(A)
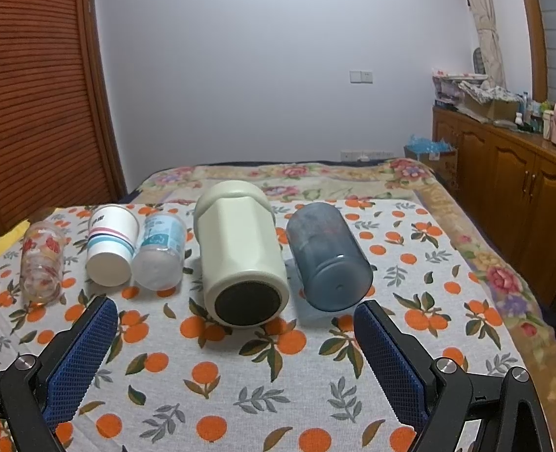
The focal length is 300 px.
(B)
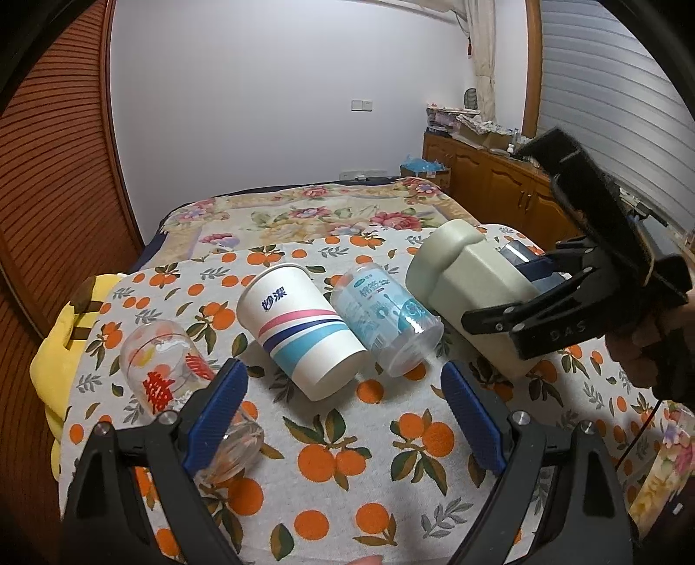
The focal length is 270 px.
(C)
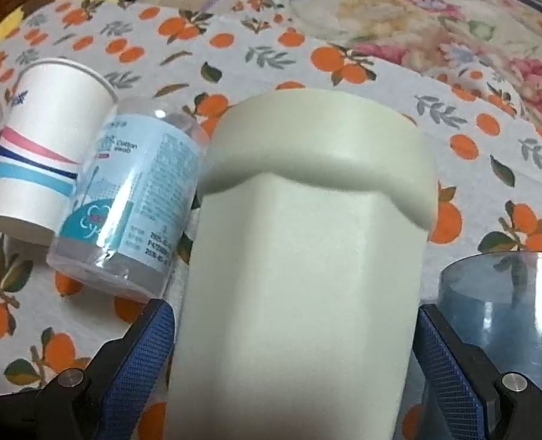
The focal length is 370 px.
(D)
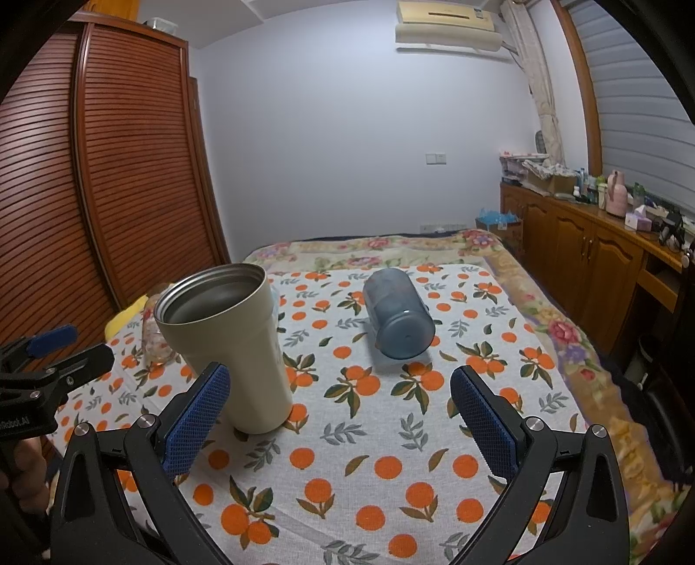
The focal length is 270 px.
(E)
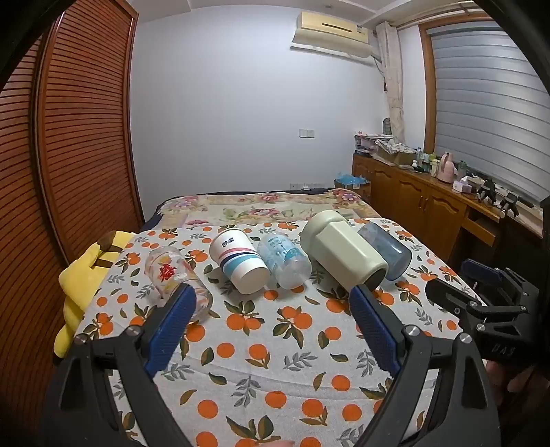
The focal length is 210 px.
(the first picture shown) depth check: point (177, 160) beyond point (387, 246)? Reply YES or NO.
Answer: YES.
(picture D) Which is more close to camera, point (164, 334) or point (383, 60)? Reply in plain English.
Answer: Weighing point (164, 334) against point (383, 60) for camera distance, the nearer is point (164, 334).
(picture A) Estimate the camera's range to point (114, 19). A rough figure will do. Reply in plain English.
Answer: Point (114, 19) is at a depth of 169 centimetres.
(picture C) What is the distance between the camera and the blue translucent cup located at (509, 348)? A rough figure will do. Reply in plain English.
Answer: The distance from the camera to the blue translucent cup located at (509, 348) is 10 centimetres.
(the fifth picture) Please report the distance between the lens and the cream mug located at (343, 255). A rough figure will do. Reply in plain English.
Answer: The camera sees the cream mug located at (343, 255) at a depth of 28 centimetres.
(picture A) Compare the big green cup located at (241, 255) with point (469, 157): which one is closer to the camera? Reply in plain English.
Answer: Of the big green cup located at (241, 255) and point (469, 157), the one in front from the camera's view is the big green cup located at (241, 255).
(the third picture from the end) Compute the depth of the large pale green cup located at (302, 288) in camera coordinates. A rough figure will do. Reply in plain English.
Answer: The camera sees the large pale green cup located at (302, 288) at a depth of 9 centimetres.
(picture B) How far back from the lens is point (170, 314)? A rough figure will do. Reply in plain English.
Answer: The depth of point (170, 314) is 24 centimetres.
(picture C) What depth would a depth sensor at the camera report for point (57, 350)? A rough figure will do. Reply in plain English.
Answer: Point (57, 350) sits 16 centimetres from the camera.
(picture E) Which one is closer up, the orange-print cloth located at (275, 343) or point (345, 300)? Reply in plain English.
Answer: Of the two, the orange-print cloth located at (275, 343) and point (345, 300), the one nearest the camera is the orange-print cloth located at (275, 343).
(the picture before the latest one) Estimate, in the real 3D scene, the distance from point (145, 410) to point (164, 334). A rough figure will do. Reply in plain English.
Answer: Going straight from point (145, 410) to point (164, 334) covers 18 centimetres.
